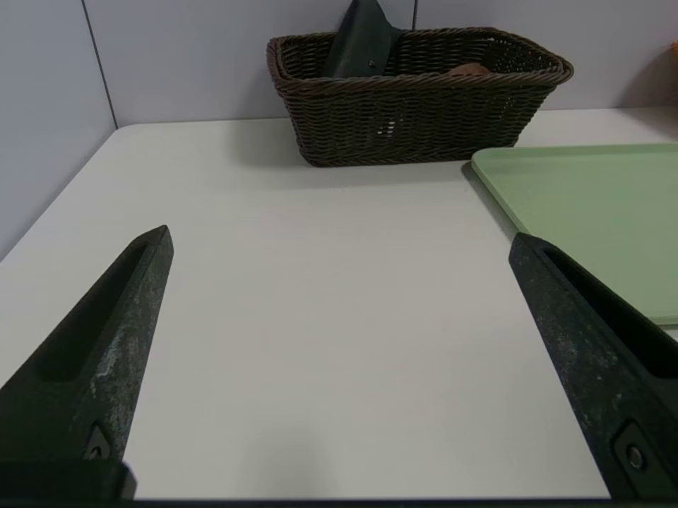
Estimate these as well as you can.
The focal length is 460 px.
Given pixel [415, 50] and pixel [198, 297], return the one closer to the camera. pixel [198, 297]
closer one? pixel [245, 261] / pixel [434, 437] pixel [434, 437]
How much distance separates the camera from pixel [128, 44]? [cm] No need to be exact. Say it as you would aloud. fifty-five centimetres
Can you measure pixel [470, 134] to pixel [434, 437]? [cm] No need to be exact. Say it as you would aloud. thirty-four centimetres
What's the straight distance from pixel [606, 190] over to pixel [128, 44]? [cm] No need to be exact. Say it as you would aloud. fifty-seven centimetres
Let me know the depth of pixel [606, 190]. [cm] No need to be exact. Say it as you would aloud. forty-six centimetres
110 centimetres — is pixel [470, 134] closer than that to the camera? Reply YES or NO. YES
